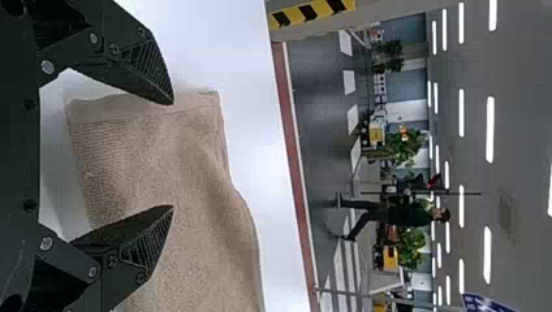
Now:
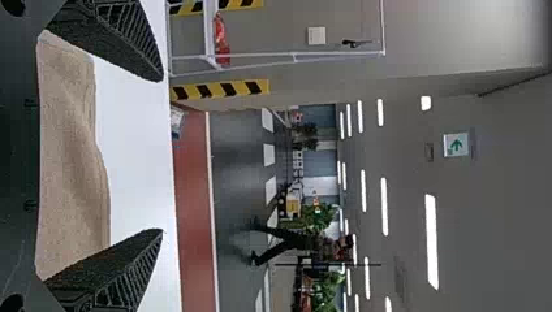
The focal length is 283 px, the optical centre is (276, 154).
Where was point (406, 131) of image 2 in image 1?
[533, 33]
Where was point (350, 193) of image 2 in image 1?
[443, 116]
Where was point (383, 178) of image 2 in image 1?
[490, 97]
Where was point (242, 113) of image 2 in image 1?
[319, 39]
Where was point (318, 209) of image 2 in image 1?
[405, 137]
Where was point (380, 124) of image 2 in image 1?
[492, 28]
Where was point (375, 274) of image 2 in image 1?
[472, 203]
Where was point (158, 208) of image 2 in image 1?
[274, 160]
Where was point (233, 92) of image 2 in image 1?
[314, 15]
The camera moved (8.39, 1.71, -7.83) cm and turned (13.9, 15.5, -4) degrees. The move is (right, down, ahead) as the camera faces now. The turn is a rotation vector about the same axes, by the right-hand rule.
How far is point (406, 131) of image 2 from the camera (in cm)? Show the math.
Same point in image 1: (533, 33)
Lens distortion: small
With the camera's turn undone = (533, 33) rotated by (-13.9, -15.5, 4) degrees = (413, 133)
Parallax in x = 413 - 406 = 7 px, too small to triangulate
Depth ≈ 467.6 cm
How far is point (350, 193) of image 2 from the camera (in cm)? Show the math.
Same point in image 1: (443, 116)
Lens distortion: small
With the camera's turn undone = (443, 116) rotated by (-13.9, -15.5, 4) degrees = (352, 194)
Parallax in x = 352 - 350 = 2 px, too small to triangulate
Depth ≈ 945.5 cm
